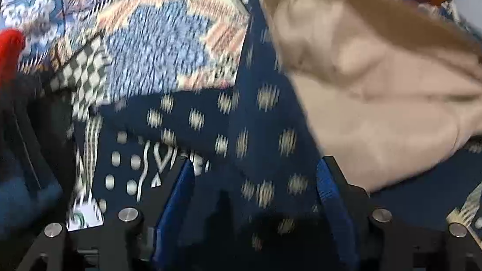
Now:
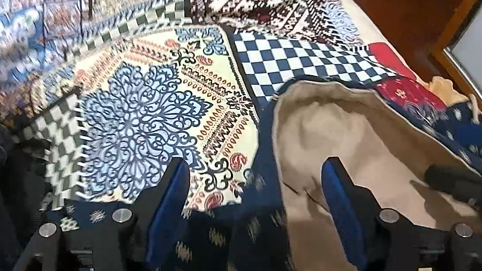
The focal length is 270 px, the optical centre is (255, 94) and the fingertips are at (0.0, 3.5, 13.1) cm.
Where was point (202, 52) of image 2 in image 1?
out of view
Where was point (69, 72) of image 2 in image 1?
[92, 23]
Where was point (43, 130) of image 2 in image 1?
[69, 77]
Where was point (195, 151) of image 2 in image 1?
[205, 53]
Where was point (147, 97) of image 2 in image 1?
[162, 23]
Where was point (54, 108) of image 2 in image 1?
[79, 54]
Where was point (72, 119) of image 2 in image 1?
[97, 57]
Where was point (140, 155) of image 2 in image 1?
[157, 65]
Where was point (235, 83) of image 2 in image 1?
[236, 7]
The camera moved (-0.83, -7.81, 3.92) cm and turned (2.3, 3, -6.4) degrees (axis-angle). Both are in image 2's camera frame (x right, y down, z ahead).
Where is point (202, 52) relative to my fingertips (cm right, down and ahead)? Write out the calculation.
Match in image 1: out of view, so can't triangulate
Depth by eye ≈ 26.9 cm
Right of the camera = (x − centre x) × depth / focal length = (202 − 255) × 26.9 / 270 = -5.3 cm
Down from the camera = (y − centre y) × depth / focal length = (52 − 94) × 26.9 / 270 = -4.2 cm
From the fingertips = (right, down, depth) − fingertips = (-5.3, -4.2, 26.9) − (0.0, 3.5, 13.1) = (-5.3, -7.7, 13.8) cm
Would closing now pinch that exact spot? no
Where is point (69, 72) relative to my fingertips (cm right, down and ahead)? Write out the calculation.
Match in image 1: (92, 23)
Lens distortion: too large to triangulate
Depth by eye ≈ 24.4 cm
Right of the camera ≈ -20.3 cm
Down from the camera ≈ -2.4 cm
From the fingertips = (right, down, depth) − fingertips = (-20.3, -2.4, 24.4) − (0.0, 3.5, 13.1) = (-20.3, -5.9, 11.3) cm
Would closing now pinch that exact spot? no
